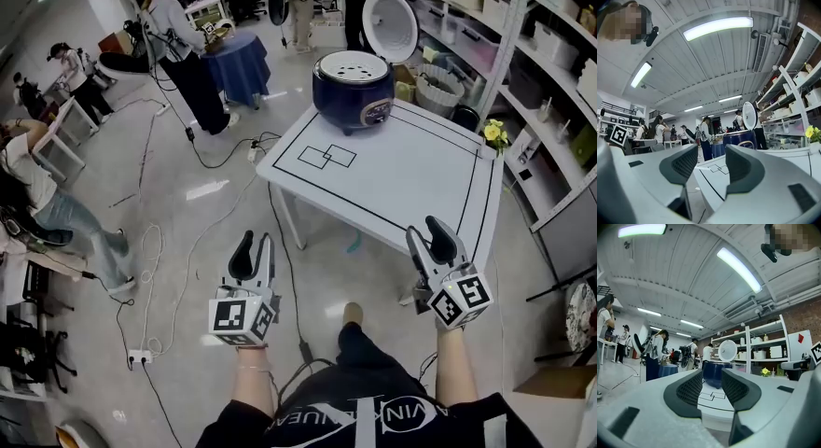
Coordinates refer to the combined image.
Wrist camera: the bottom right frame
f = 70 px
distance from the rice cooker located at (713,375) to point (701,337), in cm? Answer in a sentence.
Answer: Point (701,337) lies at a distance from the rice cooker located at (713,375) of about 544.1 cm.
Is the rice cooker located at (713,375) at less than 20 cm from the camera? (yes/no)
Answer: no
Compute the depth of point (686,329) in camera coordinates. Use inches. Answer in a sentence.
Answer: Looking through the camera, point (686,329) is about 195.3 in away.
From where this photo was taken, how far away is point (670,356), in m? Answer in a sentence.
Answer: Seen from the camera, point (670,356) lies at a depth of 4.186 m.
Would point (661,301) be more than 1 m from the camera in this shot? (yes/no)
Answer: yes
